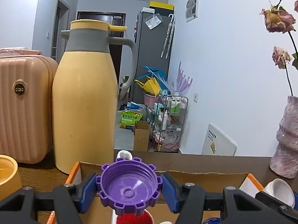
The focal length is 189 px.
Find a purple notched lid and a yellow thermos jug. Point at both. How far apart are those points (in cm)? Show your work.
Purple notched lid: at (129, 189), depth ≈ 14.9 cm
Yellow thermos jug: at (85, 103), depth ≈ 34.0 cm
Gap in the image plane ≈ 12.7 cm
Depth gap = 34.0 - 14.9 = 19.1 cm
Total distance = sqrt(gap in the image plane^2 + depth gap^2) = sqrt(12.7^2 + 19.1^2) = 22.9 cm
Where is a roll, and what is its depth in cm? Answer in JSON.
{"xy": [282, 193], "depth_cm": 16.3}
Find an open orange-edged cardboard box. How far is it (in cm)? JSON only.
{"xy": [204, 177], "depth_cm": 31.8}
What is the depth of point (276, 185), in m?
0.164
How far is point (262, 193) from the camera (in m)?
0.159
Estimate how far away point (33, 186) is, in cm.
32.8
